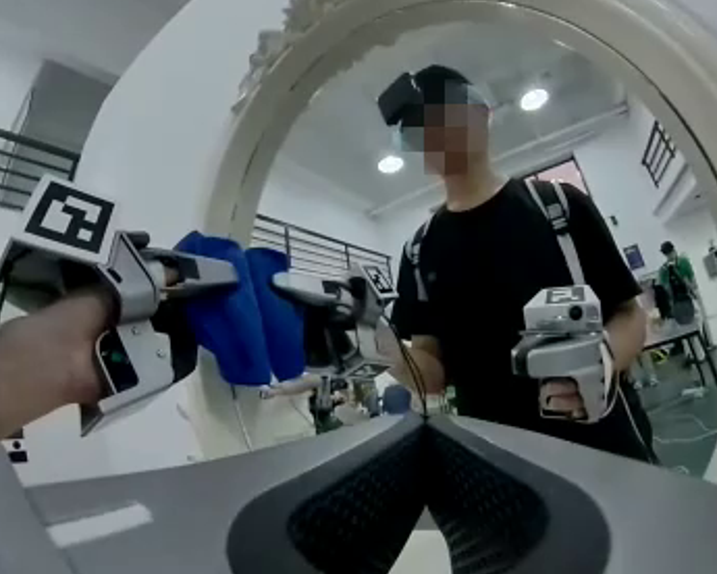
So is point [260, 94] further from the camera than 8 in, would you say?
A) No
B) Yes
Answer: B
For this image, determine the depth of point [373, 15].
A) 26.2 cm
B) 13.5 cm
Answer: A
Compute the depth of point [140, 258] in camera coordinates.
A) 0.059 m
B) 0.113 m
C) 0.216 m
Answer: C
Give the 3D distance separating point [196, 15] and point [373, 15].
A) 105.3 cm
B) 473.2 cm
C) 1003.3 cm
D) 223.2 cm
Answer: A
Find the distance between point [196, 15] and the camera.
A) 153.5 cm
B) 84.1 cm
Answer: B
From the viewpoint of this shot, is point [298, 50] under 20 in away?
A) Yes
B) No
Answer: A
